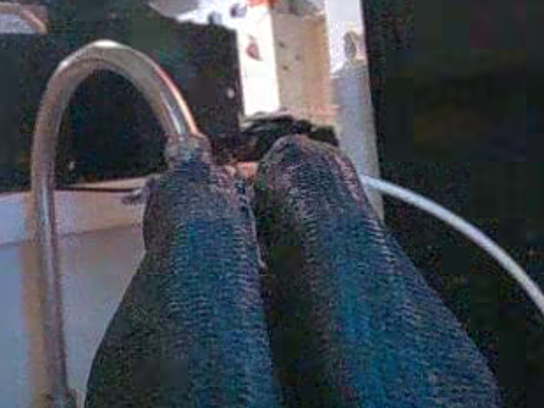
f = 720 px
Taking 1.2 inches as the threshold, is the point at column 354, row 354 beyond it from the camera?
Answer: yes
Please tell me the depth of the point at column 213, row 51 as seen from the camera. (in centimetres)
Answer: I'd say 81.3 centimetres.
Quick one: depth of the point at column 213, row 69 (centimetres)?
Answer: Estimated at 80.5 centimetres.
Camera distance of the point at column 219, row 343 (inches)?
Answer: That's 2.4 inches.
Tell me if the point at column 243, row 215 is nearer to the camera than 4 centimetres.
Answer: no
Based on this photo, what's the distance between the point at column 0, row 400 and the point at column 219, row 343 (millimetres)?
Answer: Just about 526 millimetres.
